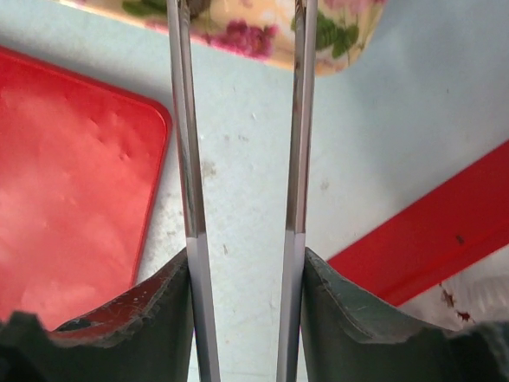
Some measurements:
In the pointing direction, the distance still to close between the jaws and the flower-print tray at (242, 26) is 11 centimeters.
